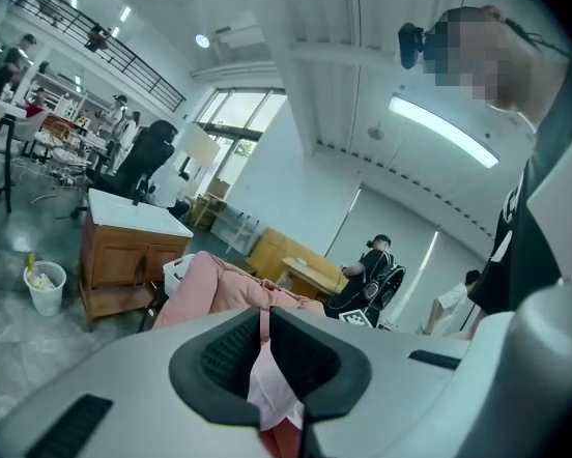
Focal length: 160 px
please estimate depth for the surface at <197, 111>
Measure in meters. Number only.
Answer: 4.970
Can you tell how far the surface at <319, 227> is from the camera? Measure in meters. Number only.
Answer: 3.070
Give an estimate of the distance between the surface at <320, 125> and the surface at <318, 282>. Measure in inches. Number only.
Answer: 104.9
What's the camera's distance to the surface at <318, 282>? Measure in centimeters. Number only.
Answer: 211.8
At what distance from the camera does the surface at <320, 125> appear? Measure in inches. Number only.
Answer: 101.1
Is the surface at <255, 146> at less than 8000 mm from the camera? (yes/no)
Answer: Yes.
